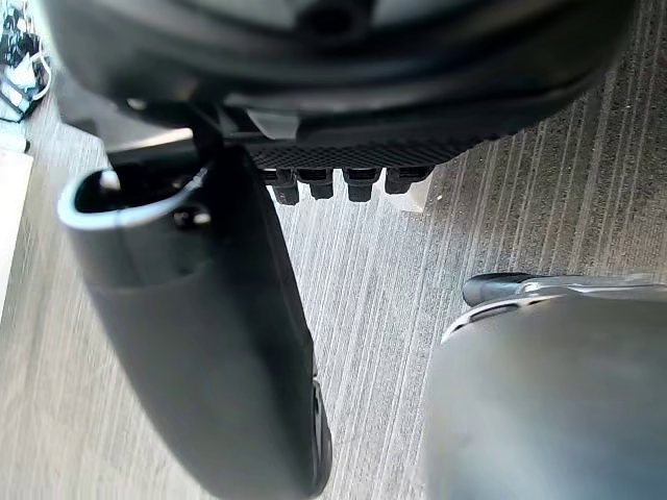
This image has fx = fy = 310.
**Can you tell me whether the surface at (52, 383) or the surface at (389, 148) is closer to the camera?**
The closer one is the surface at (389, 148).

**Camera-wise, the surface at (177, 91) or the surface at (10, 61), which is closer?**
The surface at (177, 91) is closest.

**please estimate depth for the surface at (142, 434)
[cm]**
Roughly 89cm.

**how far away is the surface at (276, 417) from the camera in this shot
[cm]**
Maybe 7cm.

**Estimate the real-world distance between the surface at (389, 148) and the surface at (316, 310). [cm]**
roughly 65cm

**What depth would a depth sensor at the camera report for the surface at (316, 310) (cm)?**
It's roughly 70cm from the lens.

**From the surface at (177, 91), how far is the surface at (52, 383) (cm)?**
The distance is about 152cm.

